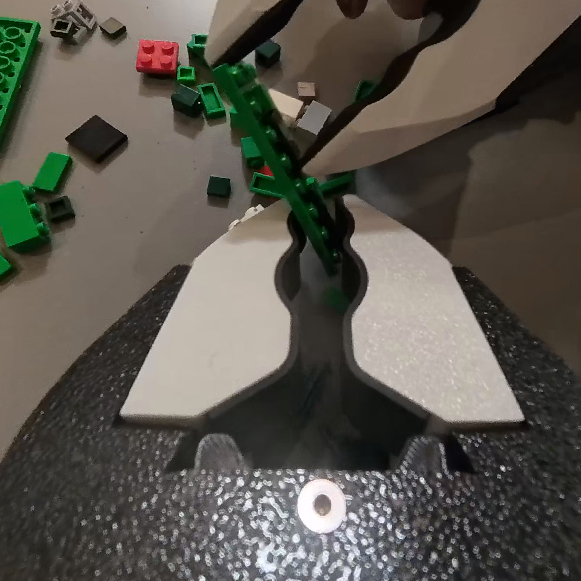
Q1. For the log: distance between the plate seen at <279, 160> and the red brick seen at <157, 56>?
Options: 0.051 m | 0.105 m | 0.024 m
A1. 0.105 m

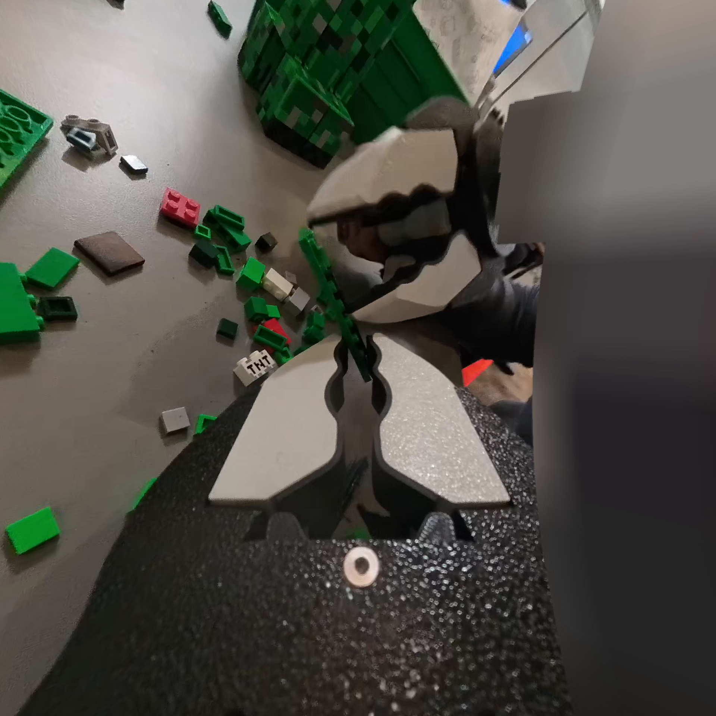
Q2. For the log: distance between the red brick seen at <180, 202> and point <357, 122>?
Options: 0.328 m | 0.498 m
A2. 0.328 m

